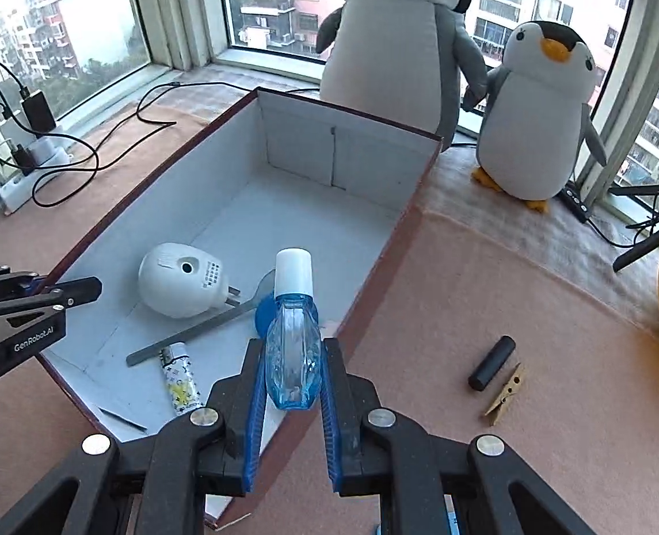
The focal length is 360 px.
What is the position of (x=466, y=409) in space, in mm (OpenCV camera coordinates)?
(110, 112, 251)

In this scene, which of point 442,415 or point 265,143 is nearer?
point 442,415

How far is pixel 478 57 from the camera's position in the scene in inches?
12.41

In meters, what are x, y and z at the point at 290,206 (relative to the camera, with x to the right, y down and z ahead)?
(-0.040, -0.063, 0.362)

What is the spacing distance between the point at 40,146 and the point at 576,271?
711 millimetres

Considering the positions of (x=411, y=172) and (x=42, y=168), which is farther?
(x=42, y=168)

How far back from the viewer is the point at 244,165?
35.7 cm

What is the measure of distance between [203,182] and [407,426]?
11.46 inches

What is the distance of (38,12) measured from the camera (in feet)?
0.994

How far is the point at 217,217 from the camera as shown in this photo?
0.350 meters

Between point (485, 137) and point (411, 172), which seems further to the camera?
point (485, 137)

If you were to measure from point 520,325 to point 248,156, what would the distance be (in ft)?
1.047

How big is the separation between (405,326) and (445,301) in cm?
4.7

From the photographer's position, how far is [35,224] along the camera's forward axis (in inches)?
13.53

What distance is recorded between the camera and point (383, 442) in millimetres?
73

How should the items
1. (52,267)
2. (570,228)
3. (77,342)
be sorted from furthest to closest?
(570,228) > (52,267) > (77,342)

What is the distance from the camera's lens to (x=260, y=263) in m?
0.321

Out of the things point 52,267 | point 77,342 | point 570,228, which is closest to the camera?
point 77,342

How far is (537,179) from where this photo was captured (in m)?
0.346

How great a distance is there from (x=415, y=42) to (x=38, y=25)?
568mm

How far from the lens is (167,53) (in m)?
0.542

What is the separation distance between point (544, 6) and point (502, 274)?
1.112ft

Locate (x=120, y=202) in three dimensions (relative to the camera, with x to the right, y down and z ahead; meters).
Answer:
(-0.152, -0.047, 0.225)
